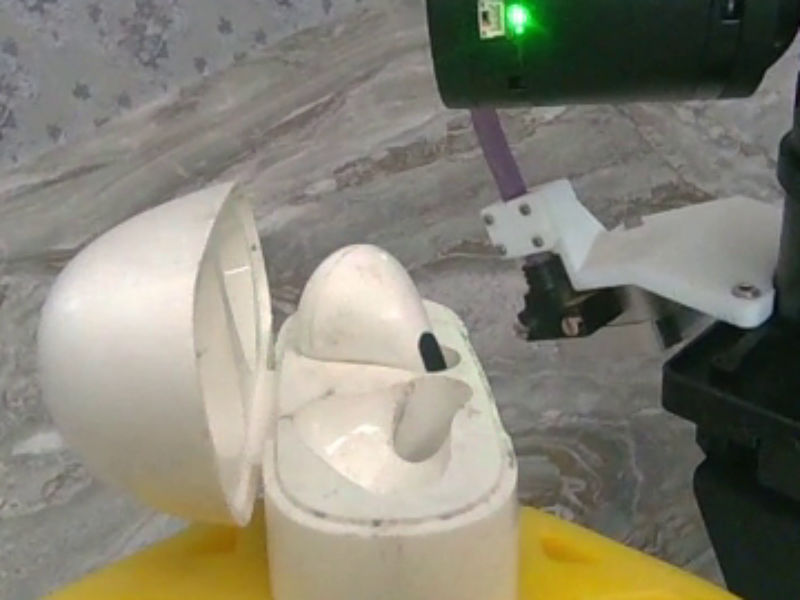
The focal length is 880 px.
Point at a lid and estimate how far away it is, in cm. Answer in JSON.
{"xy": [156, 318], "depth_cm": 6.5}
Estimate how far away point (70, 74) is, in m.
0.58
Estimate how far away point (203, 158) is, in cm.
51.6
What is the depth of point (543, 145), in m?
0.46
